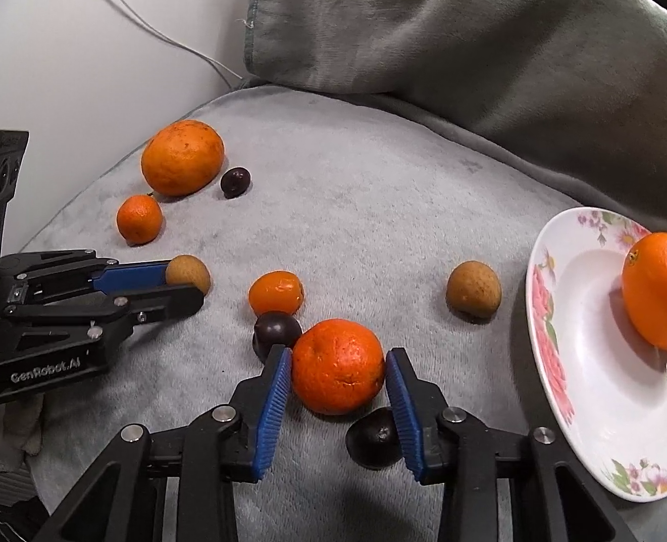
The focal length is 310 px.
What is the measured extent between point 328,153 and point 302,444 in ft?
0.700

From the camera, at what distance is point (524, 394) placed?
0.392 feet

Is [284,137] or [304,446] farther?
[284,137]

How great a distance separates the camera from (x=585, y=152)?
0.574 ft

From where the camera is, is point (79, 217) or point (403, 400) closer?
point (403, 400)

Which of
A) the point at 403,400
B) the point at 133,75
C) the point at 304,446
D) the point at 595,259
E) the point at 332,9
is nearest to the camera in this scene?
the point at 403,400

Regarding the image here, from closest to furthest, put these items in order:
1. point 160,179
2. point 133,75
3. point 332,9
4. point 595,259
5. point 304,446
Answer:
point 304,446 → point 595,259 → point 160,179 → point 332,9 → point 133,75

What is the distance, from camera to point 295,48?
0.297 meters

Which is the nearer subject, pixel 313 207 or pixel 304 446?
pixel 304 446

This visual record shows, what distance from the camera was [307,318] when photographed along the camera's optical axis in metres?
0.158

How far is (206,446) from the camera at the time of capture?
0.062 meters

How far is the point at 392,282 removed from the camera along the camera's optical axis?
0.545ft

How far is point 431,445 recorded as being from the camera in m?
0.068

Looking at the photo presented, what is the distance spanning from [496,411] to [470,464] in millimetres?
78

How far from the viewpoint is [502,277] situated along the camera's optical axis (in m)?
0.161

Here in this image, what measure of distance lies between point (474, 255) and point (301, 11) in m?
0.322

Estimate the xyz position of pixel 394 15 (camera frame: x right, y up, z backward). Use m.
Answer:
(0.053, 0.225, -0.201)

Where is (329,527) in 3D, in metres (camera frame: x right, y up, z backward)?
(-0.002, -0.103, -0.094)

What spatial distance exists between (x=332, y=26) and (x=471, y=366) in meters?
0.330

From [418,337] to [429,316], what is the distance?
1.3 centimetres

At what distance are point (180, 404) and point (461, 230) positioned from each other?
0.189 meters

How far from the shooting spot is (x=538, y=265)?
129 millimetres

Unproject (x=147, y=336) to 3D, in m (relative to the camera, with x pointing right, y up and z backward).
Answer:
(-0.108, -0.038, -0.155)
